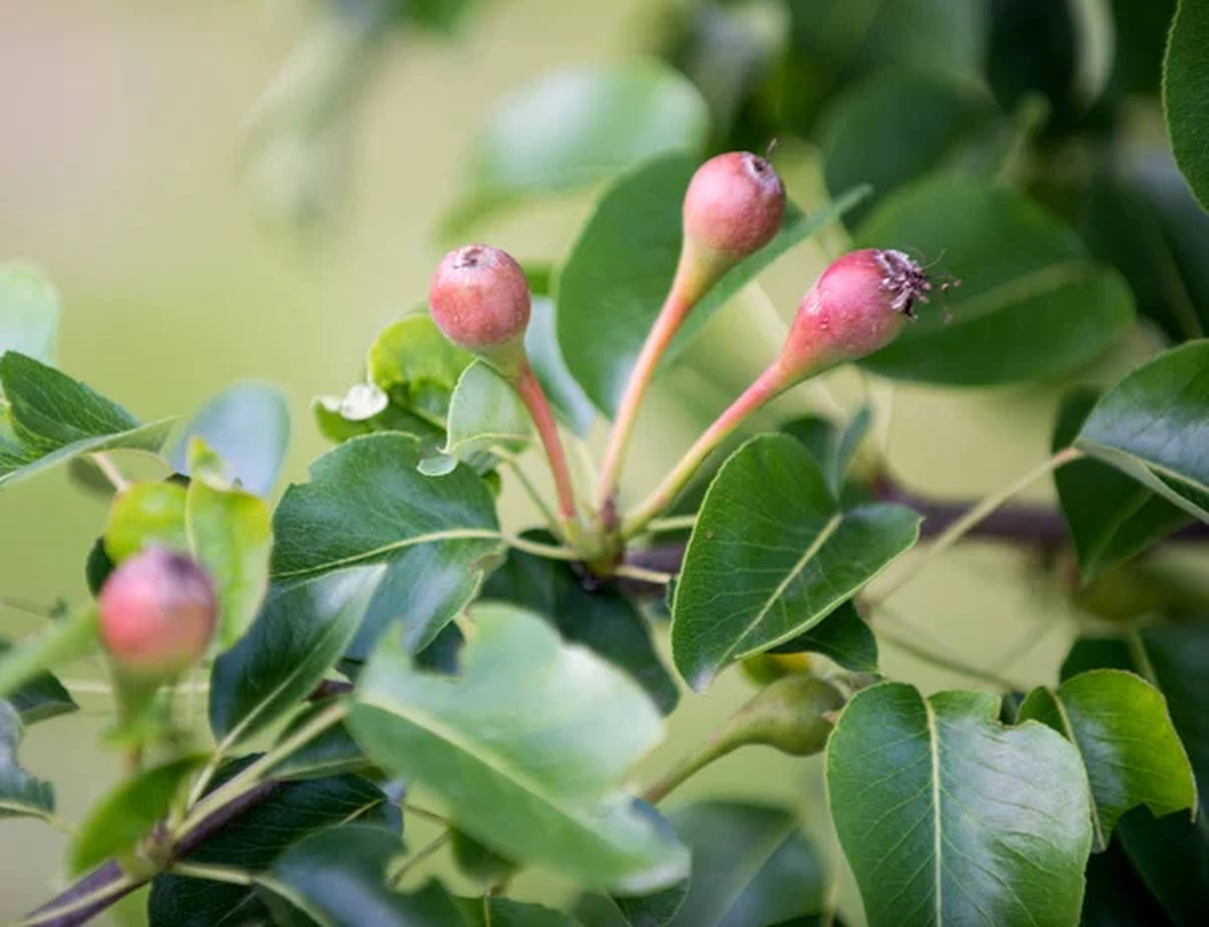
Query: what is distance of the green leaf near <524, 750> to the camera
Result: Around 23.5 cm.
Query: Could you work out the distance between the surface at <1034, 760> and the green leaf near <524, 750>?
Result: Straight line: 8.2 cm.
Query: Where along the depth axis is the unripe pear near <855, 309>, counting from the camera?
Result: I'd say 27.6 cm.
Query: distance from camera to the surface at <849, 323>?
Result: The depth is 27.8 cm.
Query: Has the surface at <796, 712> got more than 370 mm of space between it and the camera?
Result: no
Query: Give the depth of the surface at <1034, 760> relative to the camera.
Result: That's 27.0 cm.
